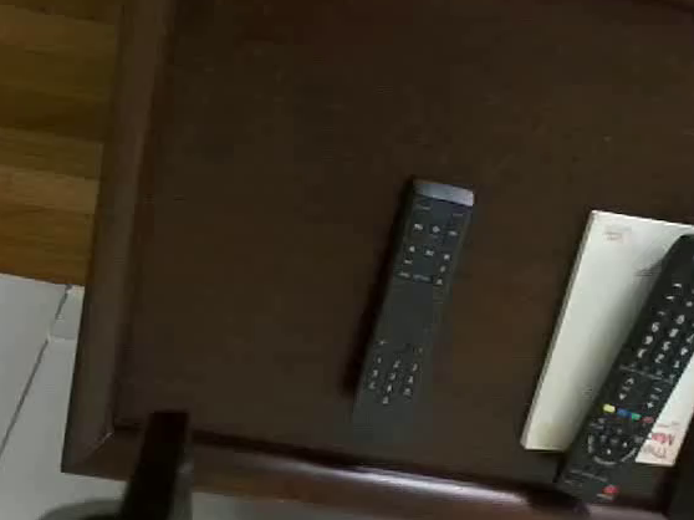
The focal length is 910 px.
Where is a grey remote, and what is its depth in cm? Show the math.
Pixel: (413, 302)
Endpoints: (374, 425), (443, 184)
Span in the image = √((443 − 374)² + (425 − 184)²) = 251 px
Real span ≈ 18.9 cm
Depth = focal length × real span / span in the image = 910 × 18.9 / 251 = 68.5 cm
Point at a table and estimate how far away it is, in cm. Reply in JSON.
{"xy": [254, 195], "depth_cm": 61.8}
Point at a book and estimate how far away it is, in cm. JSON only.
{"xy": [587, 321], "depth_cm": 66.2}
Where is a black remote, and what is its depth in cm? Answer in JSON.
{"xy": [648, 363], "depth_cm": 65.0}
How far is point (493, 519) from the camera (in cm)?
70.5
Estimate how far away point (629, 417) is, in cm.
66.8
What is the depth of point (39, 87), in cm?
126.6
